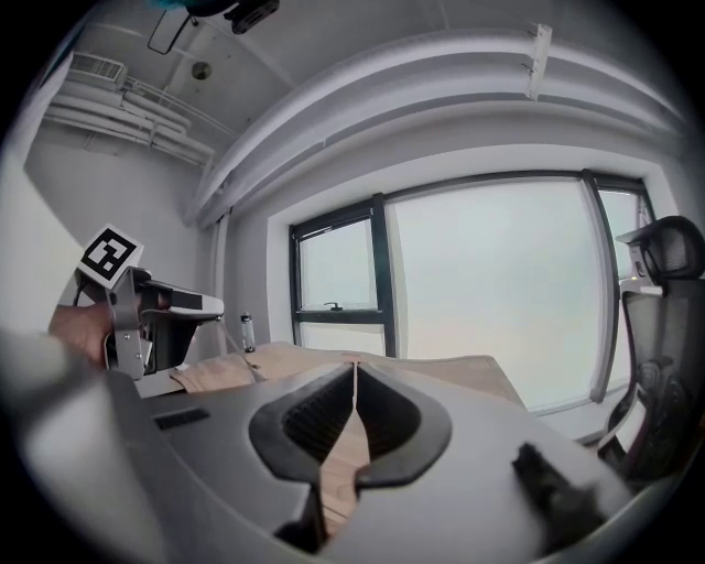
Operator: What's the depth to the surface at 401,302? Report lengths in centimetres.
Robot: 115.3
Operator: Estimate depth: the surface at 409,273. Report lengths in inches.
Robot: 44.9
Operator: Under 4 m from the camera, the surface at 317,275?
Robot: yep
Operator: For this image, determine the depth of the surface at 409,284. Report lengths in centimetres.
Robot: 113.8
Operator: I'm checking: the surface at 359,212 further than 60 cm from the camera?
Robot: yep
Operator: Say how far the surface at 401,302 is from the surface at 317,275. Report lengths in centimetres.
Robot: 77.9
